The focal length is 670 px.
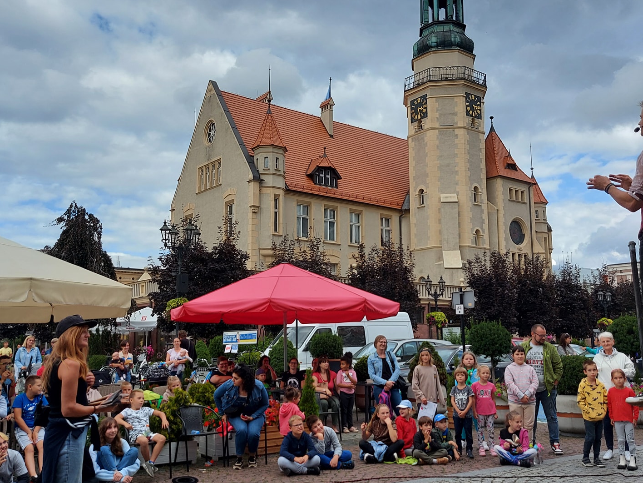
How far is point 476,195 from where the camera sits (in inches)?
1669

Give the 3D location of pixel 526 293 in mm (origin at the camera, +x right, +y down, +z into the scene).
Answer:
(10811, 2735, 34982)

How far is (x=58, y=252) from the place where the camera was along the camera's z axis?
125 feet

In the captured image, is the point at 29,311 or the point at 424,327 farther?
the point at 424,327

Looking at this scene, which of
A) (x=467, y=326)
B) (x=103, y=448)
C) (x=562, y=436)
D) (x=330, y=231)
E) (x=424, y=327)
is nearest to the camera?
(x=103, y=448)

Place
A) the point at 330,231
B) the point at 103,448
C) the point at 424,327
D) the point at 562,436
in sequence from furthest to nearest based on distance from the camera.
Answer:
the point at 330,231 > the point at 424,327 > the point at 562,436 > the point at 103,448

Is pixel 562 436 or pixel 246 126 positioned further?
pixel 246 126

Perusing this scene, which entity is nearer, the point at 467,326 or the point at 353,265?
the point at 467,326

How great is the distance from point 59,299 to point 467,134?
118 ft

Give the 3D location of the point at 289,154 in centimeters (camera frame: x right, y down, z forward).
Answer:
(-209, -570, 4414)

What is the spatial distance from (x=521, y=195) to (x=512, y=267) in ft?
38.6

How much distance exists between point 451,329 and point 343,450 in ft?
69.9

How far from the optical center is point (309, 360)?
2051cm

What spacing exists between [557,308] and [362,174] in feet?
57.7

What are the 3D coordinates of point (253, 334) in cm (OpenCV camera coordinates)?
(-142, 194, 1404)

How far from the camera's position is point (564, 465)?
9.63m

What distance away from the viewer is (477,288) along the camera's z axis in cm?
3491

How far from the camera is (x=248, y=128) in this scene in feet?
142

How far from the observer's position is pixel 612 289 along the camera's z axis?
43.7 metres

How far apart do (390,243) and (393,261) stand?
3709 mm

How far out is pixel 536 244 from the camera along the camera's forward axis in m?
47.9

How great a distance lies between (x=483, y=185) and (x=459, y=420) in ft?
110

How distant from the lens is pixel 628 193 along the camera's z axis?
142 inches
